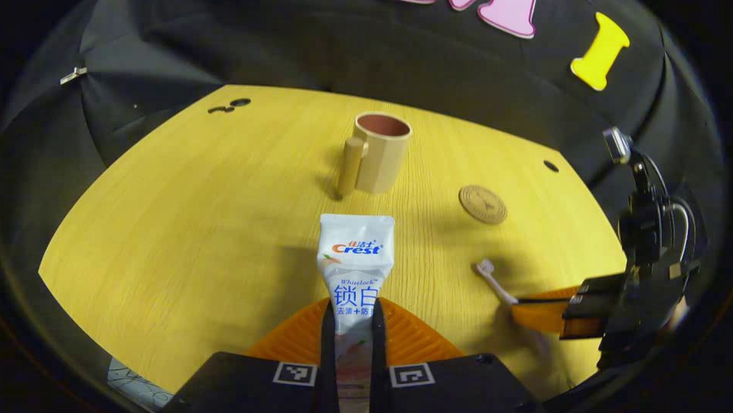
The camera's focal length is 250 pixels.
(1) How far off is the draped black cloth wall at pixel <297, 43> from whoever took this picture in inches?
Solution: 16.9 inches
(2) How far does the toothpaste at pixel <354, 273> sit from the spot at <489, 163> in inches?
Solution: 17.9 inches
(3) Which is the more distant of the toothpaste at pixel <354, 273> and the light wooden desktop at pixel <197, 220>?
Solution: The light wooden desktop
(4) Camera distance of the spot at <528, 184> in inches?
Solution: 17.6 inches
